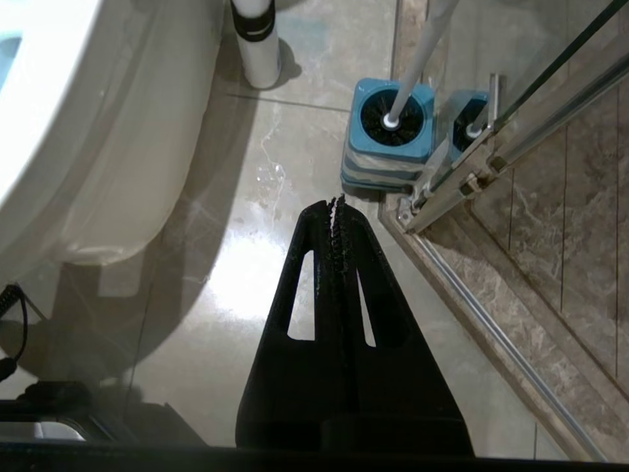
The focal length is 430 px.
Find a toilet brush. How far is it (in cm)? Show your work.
Position in the image: (390, 123)
Edges: (357, 85), (433, 98)
Span in pixels = √((433 − 357)² + (98 − 85)²) = 77 px
Actual span ≈ 9.5 cm
Depth = focal length × actual span ÷ span in pixels = 430 × 9.5 ÷ 77 = 53.1 cm
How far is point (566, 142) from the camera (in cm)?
68.3
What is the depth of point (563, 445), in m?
0.58
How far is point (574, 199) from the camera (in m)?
0.66
